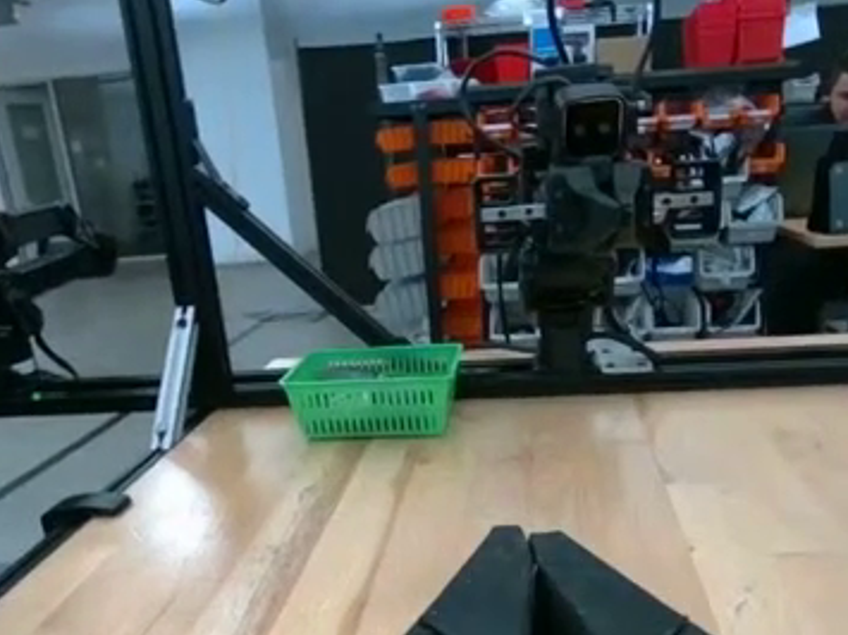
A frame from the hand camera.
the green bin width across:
143mm
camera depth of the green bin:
670mm
